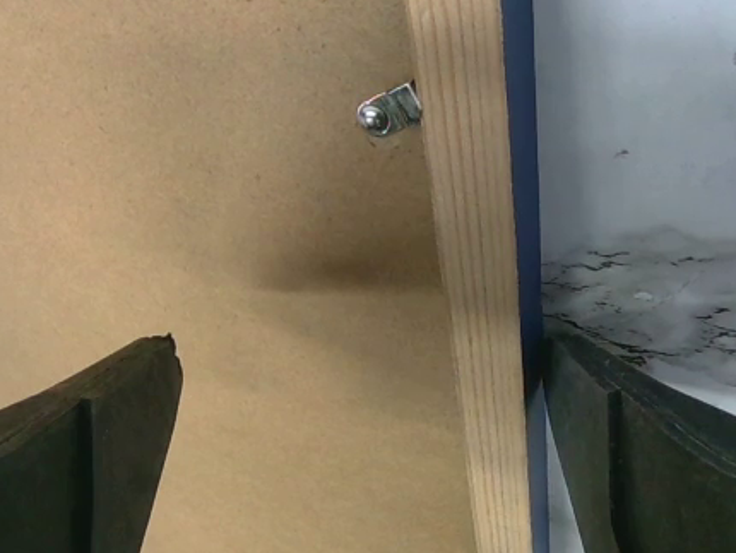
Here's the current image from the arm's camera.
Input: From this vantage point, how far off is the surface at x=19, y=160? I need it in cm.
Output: 19.2 cm
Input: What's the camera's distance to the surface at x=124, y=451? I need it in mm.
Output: 119 mm
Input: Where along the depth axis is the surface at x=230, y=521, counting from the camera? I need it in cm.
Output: 25.7 cm
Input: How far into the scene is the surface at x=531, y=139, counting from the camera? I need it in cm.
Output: 12.0 cm
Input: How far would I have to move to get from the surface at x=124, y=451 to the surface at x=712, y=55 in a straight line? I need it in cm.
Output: 11.8 cm
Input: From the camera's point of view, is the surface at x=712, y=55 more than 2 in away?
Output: Yes
